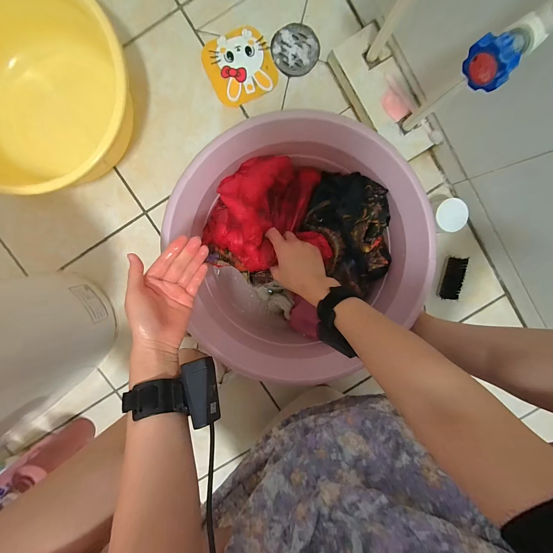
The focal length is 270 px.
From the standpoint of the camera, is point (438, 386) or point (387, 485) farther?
point (387, 485)

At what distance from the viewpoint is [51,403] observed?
26.63 inches

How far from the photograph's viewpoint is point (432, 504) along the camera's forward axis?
30.7cm

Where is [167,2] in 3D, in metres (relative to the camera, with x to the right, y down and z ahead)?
(-0.230, -0.576, 0.568)

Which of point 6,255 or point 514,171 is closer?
point 514,171

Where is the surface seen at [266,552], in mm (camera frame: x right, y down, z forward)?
(-11, 304, 296)

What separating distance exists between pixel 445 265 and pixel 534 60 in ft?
1.259

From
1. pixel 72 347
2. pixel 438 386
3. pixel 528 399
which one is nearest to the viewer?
pixel 438 386

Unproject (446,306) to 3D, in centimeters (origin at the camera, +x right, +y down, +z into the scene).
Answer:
(40.6, 7.2, 64.2)

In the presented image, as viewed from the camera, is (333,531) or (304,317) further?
(304,317)

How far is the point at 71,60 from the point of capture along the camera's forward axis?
1.858 ft

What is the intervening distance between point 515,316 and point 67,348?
3.367 ft

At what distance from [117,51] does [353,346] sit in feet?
1.930

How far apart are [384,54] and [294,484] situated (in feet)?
2.533

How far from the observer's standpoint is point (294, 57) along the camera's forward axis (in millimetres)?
591

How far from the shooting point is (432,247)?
0.455 metres

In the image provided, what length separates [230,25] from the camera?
57.5cm

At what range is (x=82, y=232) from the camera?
24.10 inches

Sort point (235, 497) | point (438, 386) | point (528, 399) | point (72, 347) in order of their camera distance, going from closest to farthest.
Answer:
point (438, 386) → point (528, 399) → point (235, 497) → point (72, 347)

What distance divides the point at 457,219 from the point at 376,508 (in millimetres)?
541

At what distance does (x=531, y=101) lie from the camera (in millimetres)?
401

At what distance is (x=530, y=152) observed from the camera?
43.0 cm

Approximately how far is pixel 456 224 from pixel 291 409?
1.761 feet
